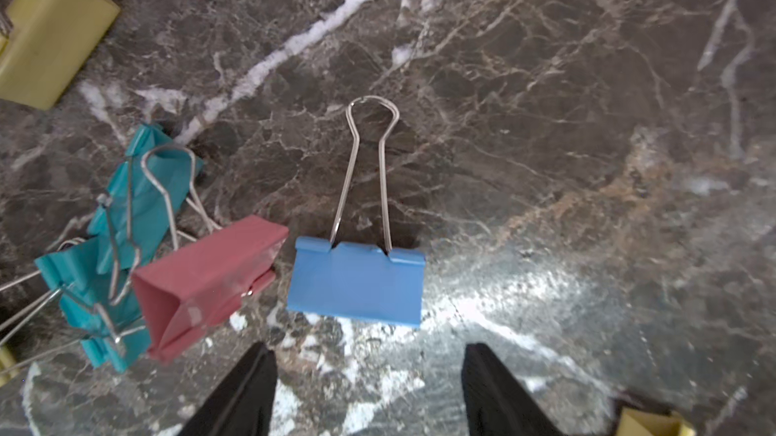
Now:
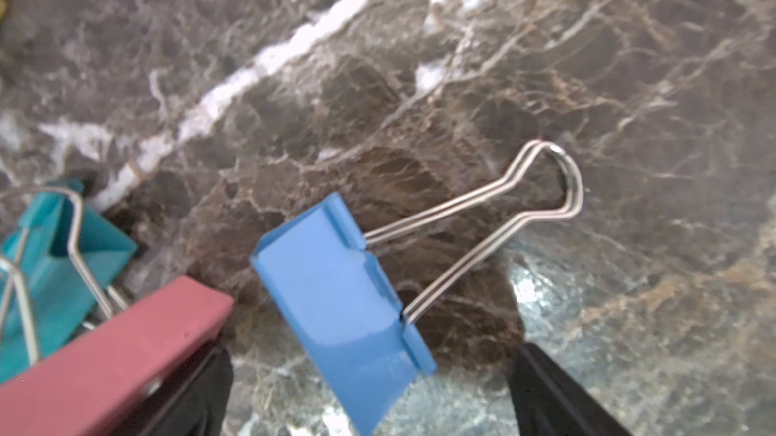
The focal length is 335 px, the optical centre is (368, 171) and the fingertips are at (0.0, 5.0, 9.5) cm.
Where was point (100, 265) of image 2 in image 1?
[174, 190]
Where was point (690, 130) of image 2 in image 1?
[574, 89]
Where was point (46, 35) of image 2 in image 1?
[145, 28]
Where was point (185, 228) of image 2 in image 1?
[234, 162]
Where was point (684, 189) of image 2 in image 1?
[573, 130]
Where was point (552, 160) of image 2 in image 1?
[484, 111]
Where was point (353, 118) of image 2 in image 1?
[350, 84]
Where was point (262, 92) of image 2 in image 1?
[289, 66]
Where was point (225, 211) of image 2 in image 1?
[262, 150]
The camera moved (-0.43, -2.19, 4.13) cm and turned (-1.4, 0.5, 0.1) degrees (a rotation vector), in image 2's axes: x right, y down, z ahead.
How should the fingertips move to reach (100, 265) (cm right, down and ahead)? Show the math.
Same point in image 1: (174, 190)
Lens distortion: small
With the camera's turn undone = (174, 190) rotated by (1.4, -0.5, -0.1) degrees = (170, 182)
Shift in y = 182 − 265 = -83 px
Pixels from centre = 182 − 171 = 11 px
Depth = (focal length × move down − pixels from centre × move ahead) ÷ shift = (335 × (-2.19) − 11 × 4.13) ÷ (-83) = (-733.65 − 45.43) ÷ (-83) = -779.08 ÷ (-83) = 9.4 cm
Right of the camera = (x − centre x) × depth ÷ focal length = (100 − 368) × 9.4 ÷ 335 = -7.5 cm
Down from the camera = (y − centre y) × depth ÷ focal length = (265 − 171) × 9.4 ÷ 335 = 2.6 cm
Offset = (right, down, depth) − fingertips = (-7.5, 2.6, 9.4) − (0.0, 5.0, 9.5) = (-7.5, -2.4, -0.1) cm
Between the fingers? no
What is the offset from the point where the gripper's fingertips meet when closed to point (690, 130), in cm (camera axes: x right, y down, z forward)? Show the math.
Same point in image 1: (574, 89)
Lens distortion: small
With the camera's turn undone = (574, 89) rotated by (1.4, -0.5, -0.1) degrees = (571, 80)
Shift in x = 571 − 690 = -119 px
Pixels from centre = 571 − 368 = 203 px
Depth = (focal length × move right − pixels from centre × move ahead) ÷ shift = (335 × (-0.43) − 203 × 4.13) ÷ (-119) = (-144.05 − 838.39) ÷ (-119) = -982.44 ÷ (-119) = 8.3 cm
Right of the camera = (x − centre x) × depth ÷ focal length = (690 − 368) × 8.3 ÷ 335 = 8.0 cm
Down from the camera = (y − centre y) × depth ÷ focal length = (130 − 171) × 8.3 ÷ 335 = -1.0 cm
Offset = (right, down, depth) − fingertips = (8.0, -1.0, 8.3) − (0.0, 5.0, 9.5) = (8.0, -6.0, -1.2) cm
Between the fingers? no
